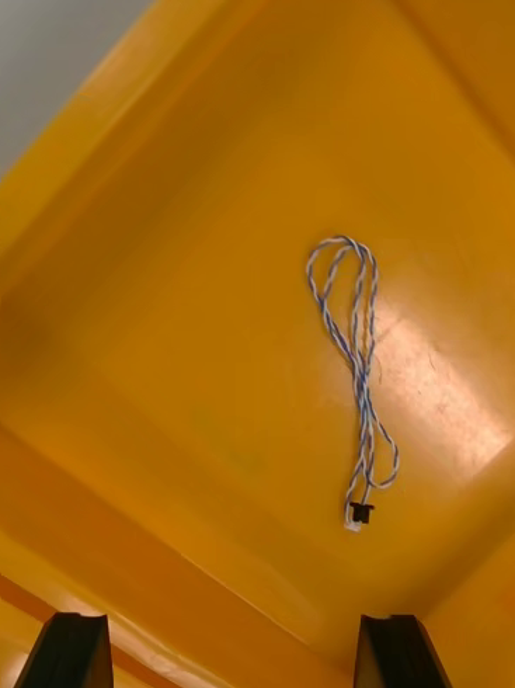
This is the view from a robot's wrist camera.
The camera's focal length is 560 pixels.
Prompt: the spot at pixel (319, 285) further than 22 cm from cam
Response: yes

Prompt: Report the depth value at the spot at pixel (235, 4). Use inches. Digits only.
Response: 7.3

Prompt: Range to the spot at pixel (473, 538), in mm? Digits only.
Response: 327

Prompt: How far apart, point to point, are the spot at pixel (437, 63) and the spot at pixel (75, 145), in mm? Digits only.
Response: 175

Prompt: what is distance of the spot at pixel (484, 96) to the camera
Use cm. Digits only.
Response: 26.4

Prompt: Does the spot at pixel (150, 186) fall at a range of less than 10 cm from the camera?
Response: no

